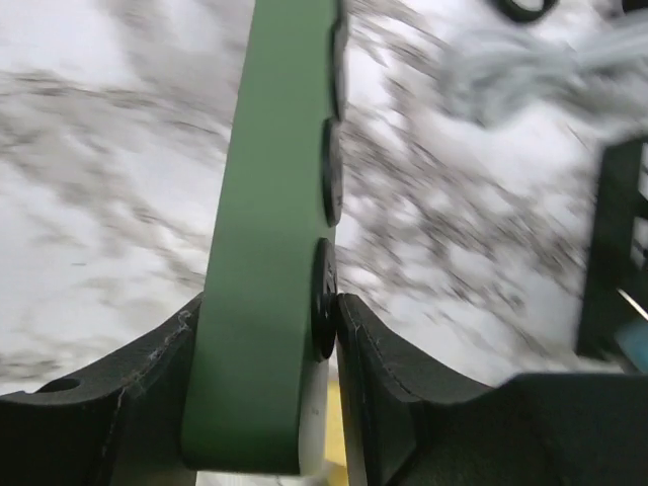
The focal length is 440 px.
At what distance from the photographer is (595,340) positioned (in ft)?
0.947

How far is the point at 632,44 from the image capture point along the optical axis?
291 millimetres

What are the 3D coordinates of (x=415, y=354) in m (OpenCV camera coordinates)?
(0.019, 0.024, 0.094)

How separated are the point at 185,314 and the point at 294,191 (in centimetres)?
4.4

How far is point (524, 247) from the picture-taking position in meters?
0.306

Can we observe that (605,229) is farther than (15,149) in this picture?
Yes

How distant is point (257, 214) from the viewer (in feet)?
0.386

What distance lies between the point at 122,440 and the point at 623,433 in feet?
0.196

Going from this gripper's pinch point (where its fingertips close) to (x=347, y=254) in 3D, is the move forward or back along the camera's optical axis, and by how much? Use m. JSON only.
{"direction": "forward", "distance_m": 0.126}

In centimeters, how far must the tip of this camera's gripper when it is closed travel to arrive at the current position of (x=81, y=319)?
14.7

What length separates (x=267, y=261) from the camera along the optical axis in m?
0.112

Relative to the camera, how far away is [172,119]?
0.253 metres

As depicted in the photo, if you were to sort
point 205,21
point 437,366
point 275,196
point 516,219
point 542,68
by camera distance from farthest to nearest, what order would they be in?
point 516,219 > point 542,68 > point 205,21 > point 275,196 > point 437,366

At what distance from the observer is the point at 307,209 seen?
0.119m

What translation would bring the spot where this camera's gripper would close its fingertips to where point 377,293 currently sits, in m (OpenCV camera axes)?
(0.049, 0.011, 0.129)

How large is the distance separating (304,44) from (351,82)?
0.150m

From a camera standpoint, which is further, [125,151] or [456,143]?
[456,143]

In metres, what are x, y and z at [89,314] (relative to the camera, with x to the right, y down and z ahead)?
(-0.130, 0.040, 0.234)

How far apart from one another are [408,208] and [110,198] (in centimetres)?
18.1

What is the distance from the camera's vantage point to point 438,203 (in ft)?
0.958

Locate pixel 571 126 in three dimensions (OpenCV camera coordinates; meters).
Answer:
(0.176, -0.084, 0.322)

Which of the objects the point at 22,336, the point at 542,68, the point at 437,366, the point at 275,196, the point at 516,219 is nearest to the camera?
the point at 437,366

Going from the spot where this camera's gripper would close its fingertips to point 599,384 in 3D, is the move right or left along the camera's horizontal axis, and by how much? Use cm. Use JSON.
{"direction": "right", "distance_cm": 3.8}

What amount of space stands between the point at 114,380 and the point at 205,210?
0.189 m

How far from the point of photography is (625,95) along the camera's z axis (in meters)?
0.296
